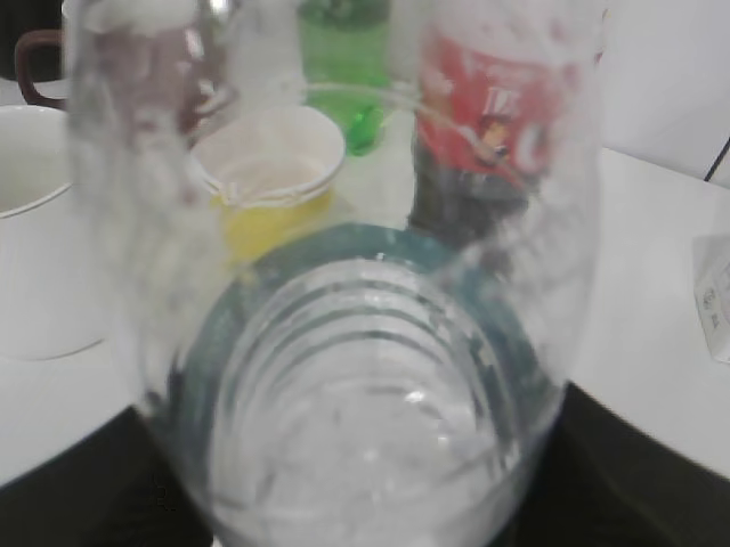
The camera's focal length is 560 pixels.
[request] If I'm looking through this camera, how far away is the surface at x=638, y=267?
[reply] 11.2 inches
[request] How far off is the surface at x=667, y=280 from the surface at x=627, y=120?
[reply] 4.9 inches
[request] Estimate depth: the surface at x=667, y=280.
[reply] 11.0 inches
[request] What depth would a depth sensor at the camera report for the surface at x=667, y=141?
[reply] 13.8 inches
[request] Is the surface at x=59, y=241 set back farther from the camera than the surface at x=627, y=120?
[reply] no
[request] what depth is the surface at x=574, y=354 at
[reply] 9.9 inches
